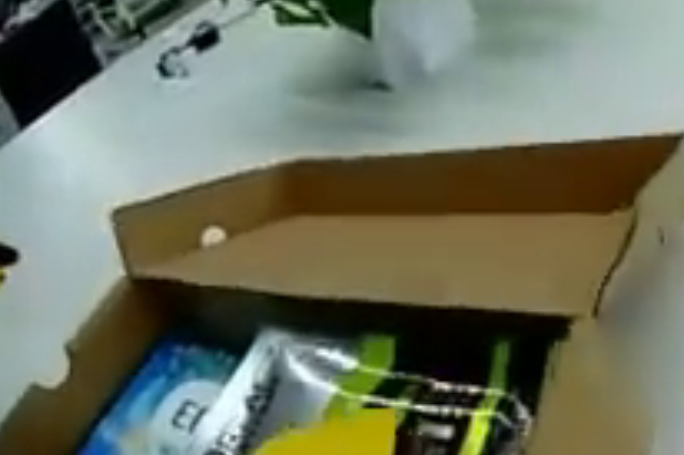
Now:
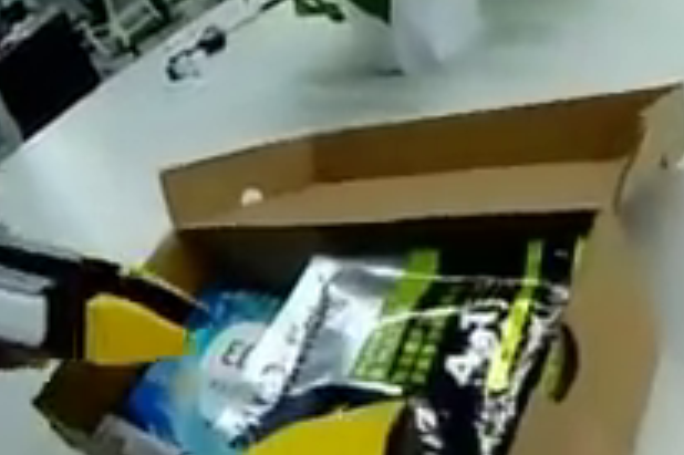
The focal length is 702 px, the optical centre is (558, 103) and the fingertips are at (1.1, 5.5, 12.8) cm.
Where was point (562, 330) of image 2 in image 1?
out of view
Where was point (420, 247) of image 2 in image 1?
[375, 331]
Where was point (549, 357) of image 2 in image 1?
out of view
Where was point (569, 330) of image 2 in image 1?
out of view
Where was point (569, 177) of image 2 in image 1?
[558, 235]
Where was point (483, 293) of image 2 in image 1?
[440, 398]
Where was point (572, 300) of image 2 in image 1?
[538, 426]
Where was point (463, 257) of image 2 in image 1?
[421, 350]
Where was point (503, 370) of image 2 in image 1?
out of view
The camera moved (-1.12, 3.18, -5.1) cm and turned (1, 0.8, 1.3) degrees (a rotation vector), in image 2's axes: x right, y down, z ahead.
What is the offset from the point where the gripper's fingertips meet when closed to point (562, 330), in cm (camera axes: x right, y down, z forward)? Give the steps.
Match in image 1: out of view, so can't triangulate
Depth by eye ≈ 22.2 cm
Right of the camera ≈ 0.1 cm
Down from the camera ≈ 7.5 cm
Offset = (right, down, depth) - fingertips = (0.1, 7.5, 22.2) - (1.1, 5.5, 12.8) = (-1.0, 2.0, 9.4) cm
Would the fingertips close on that exact spot? no
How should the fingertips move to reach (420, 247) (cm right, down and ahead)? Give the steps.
Match in image 1: (375, 331)
Lens distortion: too large to triangulate
Depth by eye ≈ 31.8 cm
Right of the camera ≈ -6.5 cm
Down from the camera ≈ 6.7 cm
Offset = (right, down, depth) - fingertips = (-6.5, 6.7, 31.8) - (1.1, 5.5, 12.8) = (-7.6, 1.2, 19.0) cm
Would the fingertips close on that exact spot? no
